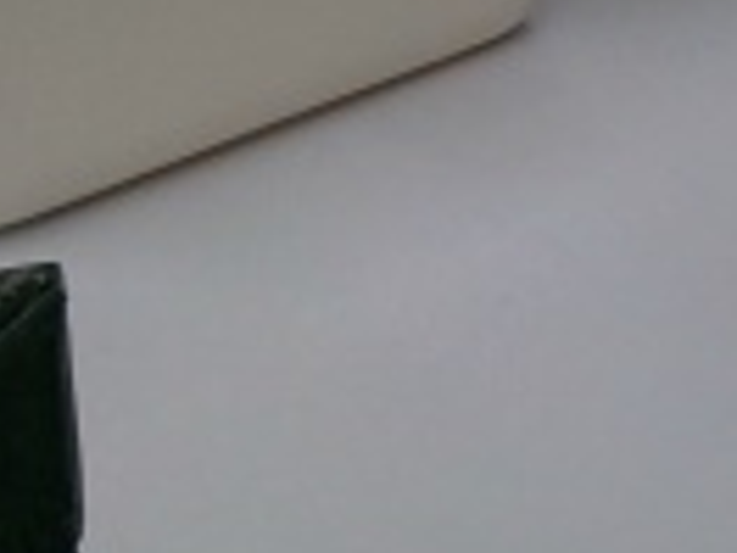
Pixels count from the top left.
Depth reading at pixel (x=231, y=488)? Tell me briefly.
That's 271 millimetres.
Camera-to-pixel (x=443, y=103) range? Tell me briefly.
414 millimetres or so.
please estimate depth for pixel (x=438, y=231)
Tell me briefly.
Roughly 346 millimetres from the viewpoint.
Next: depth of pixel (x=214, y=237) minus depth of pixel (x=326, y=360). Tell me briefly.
Pixel (x=214, y=237) is 57 millimetres farther back.
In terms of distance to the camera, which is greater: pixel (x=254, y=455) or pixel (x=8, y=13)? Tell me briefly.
It's pixel (x=8, y=13).
